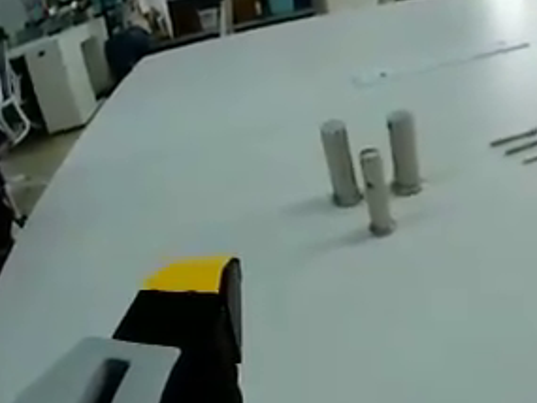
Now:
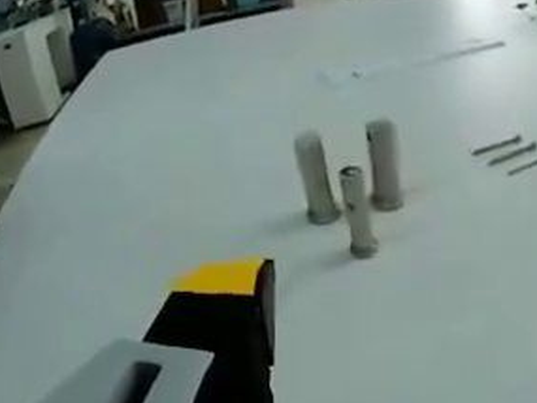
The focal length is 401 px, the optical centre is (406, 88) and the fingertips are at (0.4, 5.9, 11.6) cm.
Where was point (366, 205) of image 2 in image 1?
[386, 190]
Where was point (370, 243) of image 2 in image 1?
[388, 224]
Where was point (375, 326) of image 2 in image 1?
[390, 297]
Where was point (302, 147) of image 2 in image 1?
[327, 135]
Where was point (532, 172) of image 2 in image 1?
out of view
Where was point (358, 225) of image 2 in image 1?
[377, 206]
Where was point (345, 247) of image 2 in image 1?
[365, 227]
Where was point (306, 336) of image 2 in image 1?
[324, 313]
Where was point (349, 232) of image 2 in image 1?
[368, 213]
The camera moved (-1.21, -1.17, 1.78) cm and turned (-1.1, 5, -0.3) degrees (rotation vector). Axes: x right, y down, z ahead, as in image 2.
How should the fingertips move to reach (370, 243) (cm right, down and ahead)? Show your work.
Same point in image 1: (388, 224)
Lens distortion: too large to triangulate
Depth ~ 23.7 cm
Right of the camera ~ -2.3 cm
Down from the camera ~ 9.7 cm
Offset = (right, down, depth) - fingertips = (-2.3, 9.7, 23.7) - (0.4, 5.9, 11.6) = (-2.7, 3.8, 12.1) cm
Would the fingertips close on that exact spot? no
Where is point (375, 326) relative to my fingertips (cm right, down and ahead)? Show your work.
Same point in image 1: (390, 297)
Lens distortion: too large to triangulate
Depth ~ 18.6 cm
Right of the camera ~ -1.6 cm
Down from the camera ~ 12.7 cm
Offset = (right, down, depth) - fingertips = (-1.6, 12.7, 18.6) - (0.4, 5.9, 11.6) = (-2.0, 6.8, 7.0) cm
Would the fingertips close on that exact spot? no
